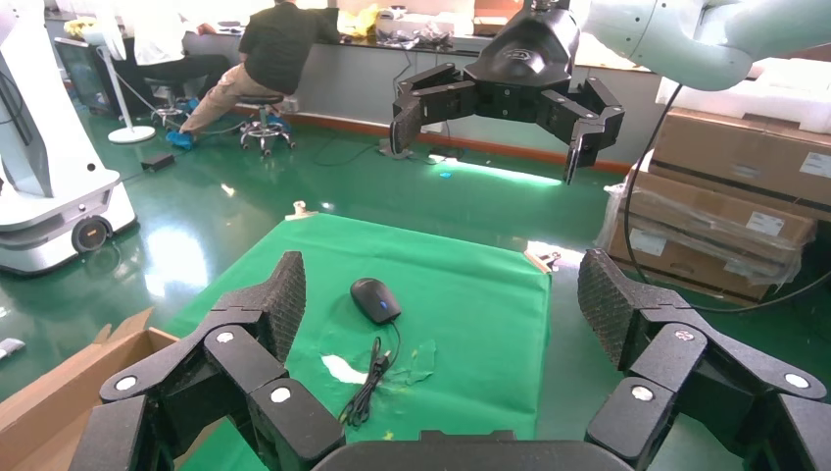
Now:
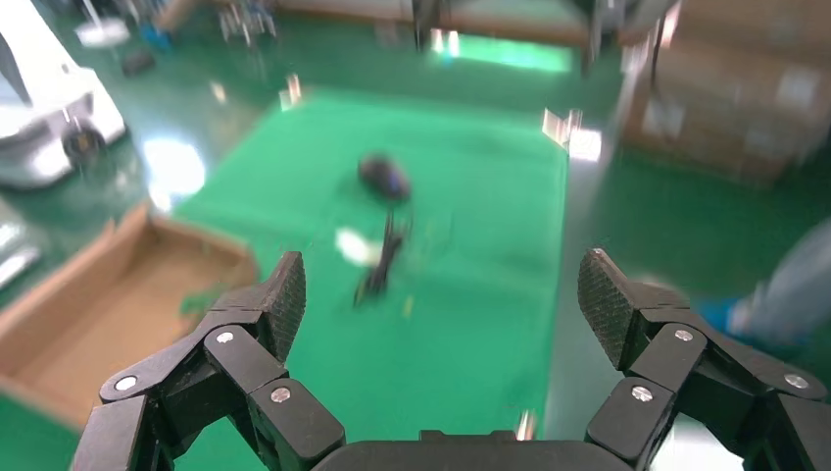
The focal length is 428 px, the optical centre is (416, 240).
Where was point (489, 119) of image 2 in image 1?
[478, 241]
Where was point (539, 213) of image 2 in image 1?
[520, 337]
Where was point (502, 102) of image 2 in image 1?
[491, 226]
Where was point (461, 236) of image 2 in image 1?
[444, 356]
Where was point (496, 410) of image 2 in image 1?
out of view
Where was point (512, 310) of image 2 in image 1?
hidden
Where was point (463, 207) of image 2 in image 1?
[448, 327]
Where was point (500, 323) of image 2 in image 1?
hidden
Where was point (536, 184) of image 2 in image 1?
[518, 308]
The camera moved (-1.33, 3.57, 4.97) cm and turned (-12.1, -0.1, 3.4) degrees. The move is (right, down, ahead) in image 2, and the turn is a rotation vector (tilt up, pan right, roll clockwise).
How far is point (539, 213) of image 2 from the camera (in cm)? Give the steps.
Same point in image 1: (520, 337)
Lens distortion: small
With the camera's turn undone = (520, 337) rotated by (12.1, 0.1, -3.4) degrees = (521, 239)
Parallax in y = 239 − 213 = 26 px
Pixels from centre = 239 − 240 = -1 px
Depth = (focal length × move down − pixels from centre × move ahead) ÷ parallax = (428 × 3.57 − (-1) × 4.97) ÷ 26 = (1527.96 − (-4.97)) ÷ 26 = 1532.93 ÷ 26 = 59.0 cm
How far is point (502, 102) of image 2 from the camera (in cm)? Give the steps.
Same point in image 1: (491, 226)
Lens distortion: small
With the camera's turn undone = (491, 226) rotated by (12.1, 0.1, -3.4) degrees = (490, 129)
Parallax in y = 129 − 102 = 27 px
Pixels from centre = 129 − 240 = -111 px
Depth = (focal length × move down − pixels from centre × move ahead) ÷ parallax = (428 × 3.57 − (-111) × 4.97) ÷ 27 = (1527.96 − (-551.67)) ÷ 27 = 2079.63 ÷ 27 = 77.0 cm
